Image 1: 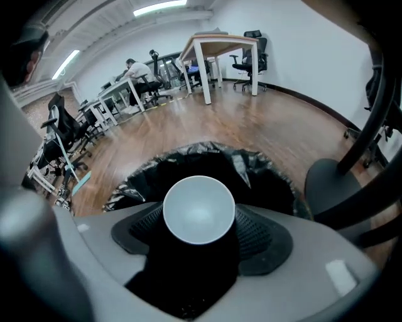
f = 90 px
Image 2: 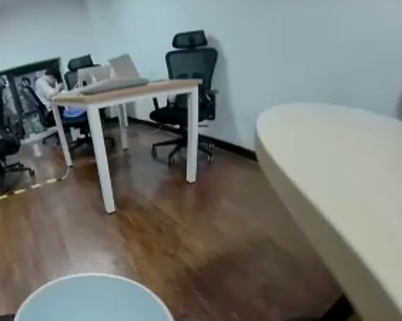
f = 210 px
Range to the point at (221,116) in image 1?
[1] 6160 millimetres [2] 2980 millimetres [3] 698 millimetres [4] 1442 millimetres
3
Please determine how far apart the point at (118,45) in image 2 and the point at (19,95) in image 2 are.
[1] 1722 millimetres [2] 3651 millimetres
1
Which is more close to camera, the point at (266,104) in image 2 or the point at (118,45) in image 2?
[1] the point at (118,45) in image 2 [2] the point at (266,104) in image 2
2
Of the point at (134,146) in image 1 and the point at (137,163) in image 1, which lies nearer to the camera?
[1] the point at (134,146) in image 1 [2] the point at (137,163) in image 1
2
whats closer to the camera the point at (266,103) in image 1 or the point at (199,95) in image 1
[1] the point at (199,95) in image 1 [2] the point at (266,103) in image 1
2
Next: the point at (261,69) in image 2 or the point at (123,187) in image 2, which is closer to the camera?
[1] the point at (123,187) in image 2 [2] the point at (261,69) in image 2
1
